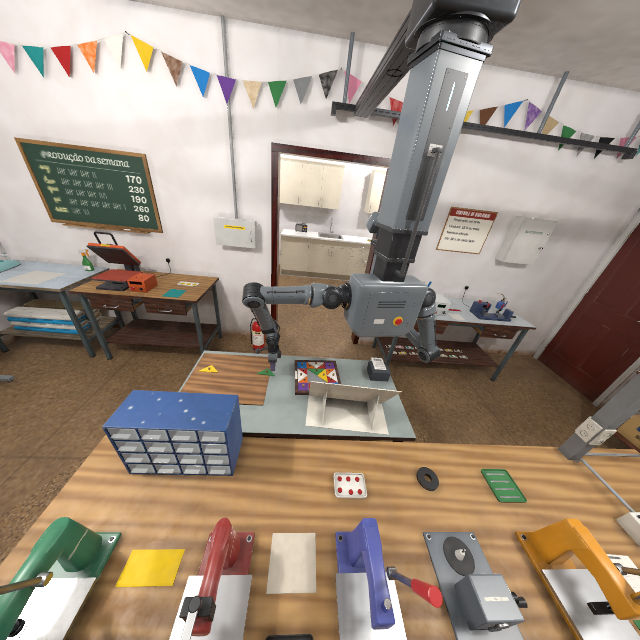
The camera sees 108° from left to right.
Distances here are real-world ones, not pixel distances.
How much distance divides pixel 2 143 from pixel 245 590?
3704mm

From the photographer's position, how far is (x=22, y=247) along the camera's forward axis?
2469mm

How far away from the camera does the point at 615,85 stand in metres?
1.949

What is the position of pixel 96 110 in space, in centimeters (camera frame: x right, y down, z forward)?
(-186.4, -174.7, 194.0)

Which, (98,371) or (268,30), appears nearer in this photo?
(268,30)

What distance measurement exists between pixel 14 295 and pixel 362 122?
160.51 inches

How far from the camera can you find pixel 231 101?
1.941 metres

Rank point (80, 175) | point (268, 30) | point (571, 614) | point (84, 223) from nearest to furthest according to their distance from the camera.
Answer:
point (571, 614) → point (268, 30) → point (80, 175) → point (84, 223)

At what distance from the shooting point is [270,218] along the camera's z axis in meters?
2.409

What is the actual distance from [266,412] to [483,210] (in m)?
2.844

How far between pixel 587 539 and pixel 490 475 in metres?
0.348

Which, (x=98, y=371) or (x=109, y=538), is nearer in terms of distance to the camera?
(x=109, y=538)

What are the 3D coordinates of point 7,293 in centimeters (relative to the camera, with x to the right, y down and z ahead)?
(-338.8, -28.7, 252.3)

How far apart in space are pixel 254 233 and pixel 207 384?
1.642 m

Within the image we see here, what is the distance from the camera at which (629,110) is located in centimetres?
206.2

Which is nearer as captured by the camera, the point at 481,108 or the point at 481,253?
the point at 481,108

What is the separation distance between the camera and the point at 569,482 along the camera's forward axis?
1079 mm

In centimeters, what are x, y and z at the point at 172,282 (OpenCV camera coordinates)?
(-155.4, -39.5, 245.2)

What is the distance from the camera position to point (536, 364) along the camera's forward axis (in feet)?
10.876

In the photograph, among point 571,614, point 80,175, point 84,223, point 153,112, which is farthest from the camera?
point 84,223

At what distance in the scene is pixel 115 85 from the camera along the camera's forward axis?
6.130 ft

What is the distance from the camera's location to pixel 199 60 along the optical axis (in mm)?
1814

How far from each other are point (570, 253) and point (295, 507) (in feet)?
12.547
